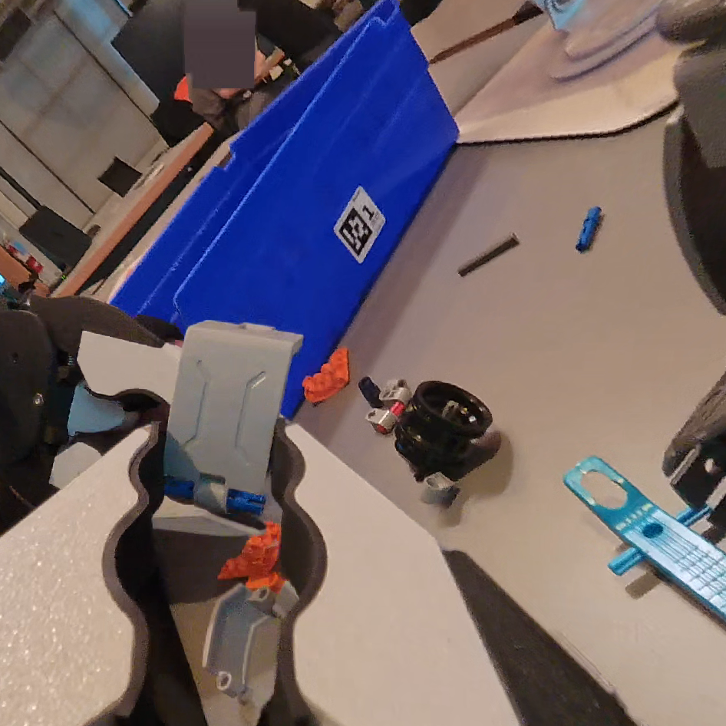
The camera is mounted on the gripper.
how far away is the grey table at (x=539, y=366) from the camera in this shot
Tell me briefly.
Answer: Looks like 277 mm.
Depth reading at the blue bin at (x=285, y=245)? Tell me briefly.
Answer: Approximately 381 mm.
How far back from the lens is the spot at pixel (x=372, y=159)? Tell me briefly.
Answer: 444 mm, roughly.
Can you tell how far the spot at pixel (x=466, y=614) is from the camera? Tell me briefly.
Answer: 84 mm from the camera.
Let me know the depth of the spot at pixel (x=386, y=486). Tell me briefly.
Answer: Estimated at 277 mm.
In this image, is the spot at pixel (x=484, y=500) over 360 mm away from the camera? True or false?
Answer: false
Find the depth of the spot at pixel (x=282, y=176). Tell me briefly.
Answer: Approximately 381 mm.
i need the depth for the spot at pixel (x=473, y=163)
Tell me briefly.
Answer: 476 mm or so.
